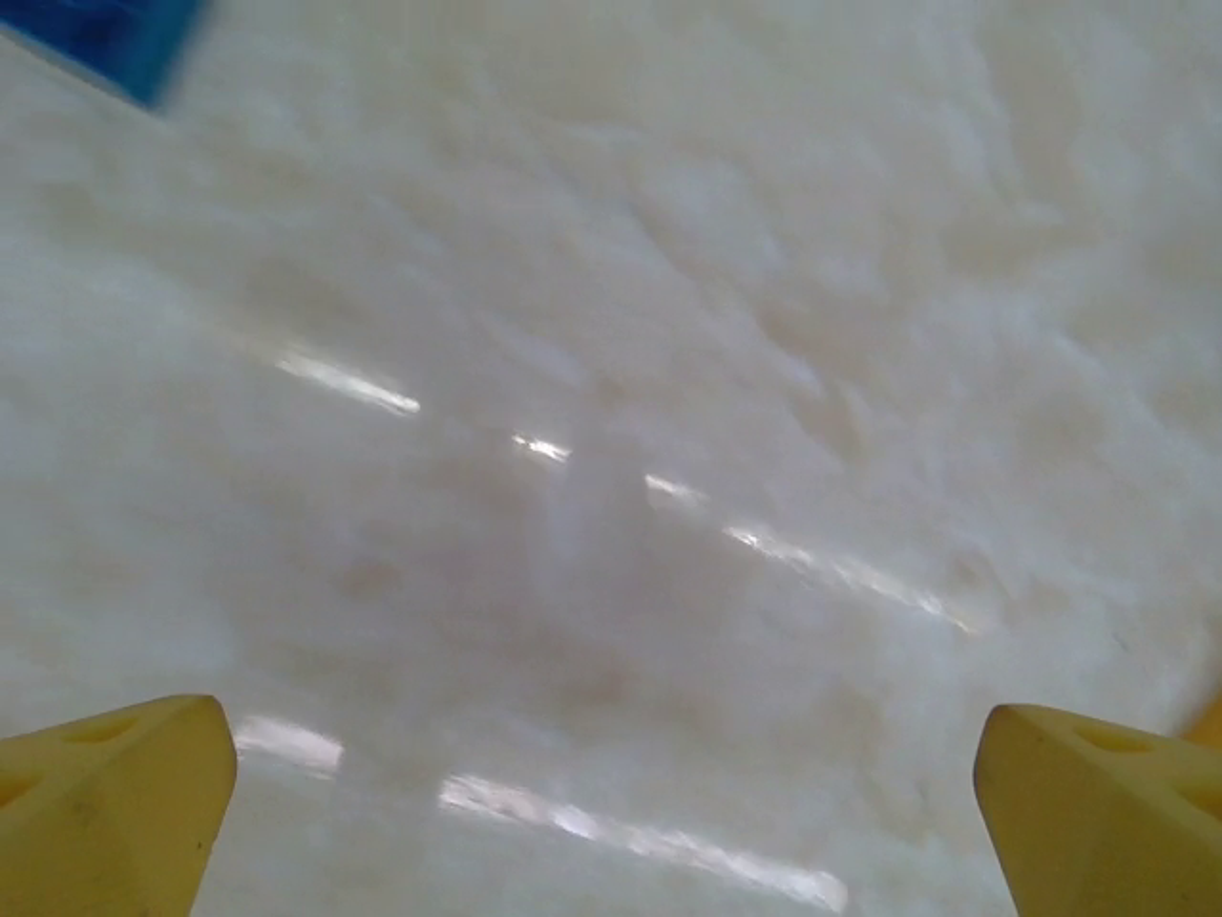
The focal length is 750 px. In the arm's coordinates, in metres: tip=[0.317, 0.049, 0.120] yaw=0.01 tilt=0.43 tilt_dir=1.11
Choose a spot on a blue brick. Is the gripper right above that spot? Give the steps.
Blue brick: pixel (86, 39)
Going straight down, the gripper lands at: (521, 562)
Gap right in the picture: about -0.094 m
Gap up in the picture: about 0.119 m
Picture right, in the arm's axes = (cos(yaw), sin(yaw)) = (cos(0.01), sin(0.01)) = (1.000, 0.010)
Picture up, in the arm's axes = (-sin(yaw), cos(yaw)) = (-0.010, 1.000)
Move = gap right * picture right + gap up * picture up = -0.094 * (1.000, 0.010) + 0.119 * (-0.010, 1.000) = (-0.095, 0.118) m
Goal = tip + move = (0.317, 0.049) + (-0.095, 0.118) = (0.222, 0.167) m
Length of the move = sqrt((-0.095)^2 + 0.118^2) = 0.151 m
Lined up (within 0.02 m)? 0.151 >= 0.02, so no
